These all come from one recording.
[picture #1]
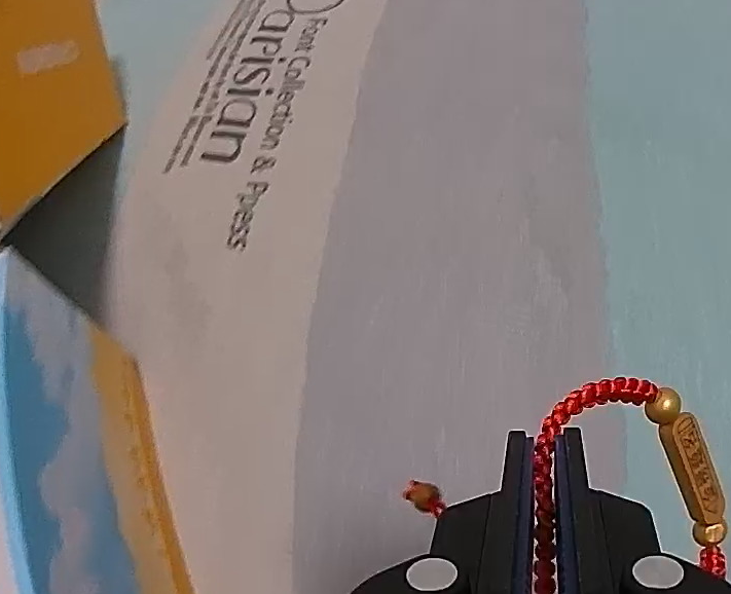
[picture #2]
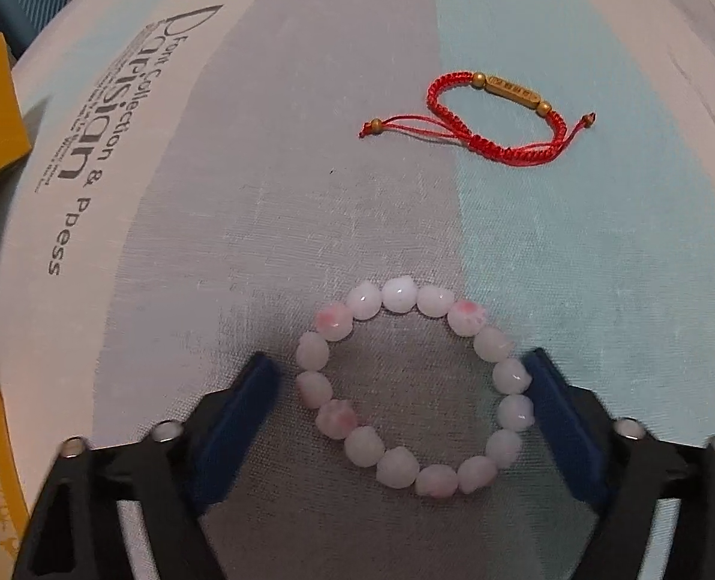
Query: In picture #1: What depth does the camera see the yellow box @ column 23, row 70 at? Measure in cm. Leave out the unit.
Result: 25.7
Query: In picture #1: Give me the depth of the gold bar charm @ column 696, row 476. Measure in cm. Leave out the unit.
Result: 12.1
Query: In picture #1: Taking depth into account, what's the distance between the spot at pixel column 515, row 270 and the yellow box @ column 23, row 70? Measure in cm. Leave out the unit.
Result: 26.4
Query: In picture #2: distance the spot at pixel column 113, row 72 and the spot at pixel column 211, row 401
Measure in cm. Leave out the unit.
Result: 29.7
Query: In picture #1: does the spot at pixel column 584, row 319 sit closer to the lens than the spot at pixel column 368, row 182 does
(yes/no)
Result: Yes.
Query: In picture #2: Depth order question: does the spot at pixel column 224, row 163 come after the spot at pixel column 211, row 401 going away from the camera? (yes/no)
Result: Yes.
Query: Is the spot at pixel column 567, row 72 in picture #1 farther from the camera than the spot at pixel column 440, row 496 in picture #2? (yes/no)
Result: Yes.
